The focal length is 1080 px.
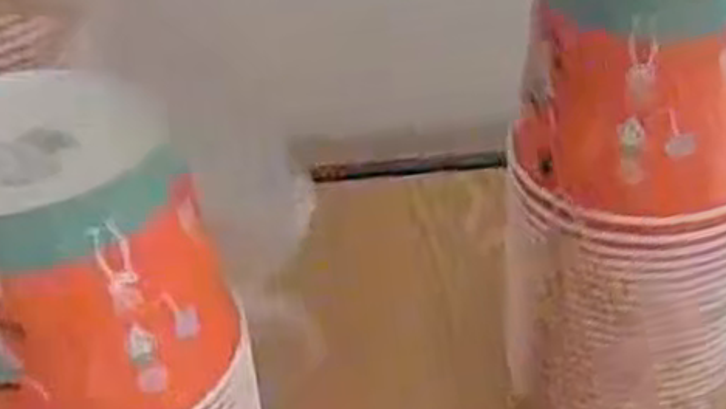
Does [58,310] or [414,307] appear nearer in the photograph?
[58,310]

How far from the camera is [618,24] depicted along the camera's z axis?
544 millimetres

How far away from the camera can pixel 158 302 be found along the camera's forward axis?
0.532 meters

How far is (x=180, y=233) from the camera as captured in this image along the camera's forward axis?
0.535m

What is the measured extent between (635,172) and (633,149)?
0.045ft

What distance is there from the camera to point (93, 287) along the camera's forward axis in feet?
1.671

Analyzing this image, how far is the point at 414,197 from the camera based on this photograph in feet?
2.939

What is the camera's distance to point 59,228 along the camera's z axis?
49.7cm

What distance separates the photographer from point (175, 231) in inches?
20.99

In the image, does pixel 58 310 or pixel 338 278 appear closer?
pixel 58 310

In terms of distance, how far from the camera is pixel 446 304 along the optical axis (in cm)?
89.3

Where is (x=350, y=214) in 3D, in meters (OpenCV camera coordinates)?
(-0.008, 0.008, 0.913)

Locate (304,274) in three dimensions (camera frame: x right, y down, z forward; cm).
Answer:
(-4.6, 5.9, 92.3)

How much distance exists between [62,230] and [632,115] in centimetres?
28.0

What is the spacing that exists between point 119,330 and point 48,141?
9.4 cm

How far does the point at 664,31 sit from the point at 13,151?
0.316 m

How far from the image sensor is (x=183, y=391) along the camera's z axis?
557 mm

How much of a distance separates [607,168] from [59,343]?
283 millimetres

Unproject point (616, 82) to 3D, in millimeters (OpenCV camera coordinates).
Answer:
(132, -64, 557)
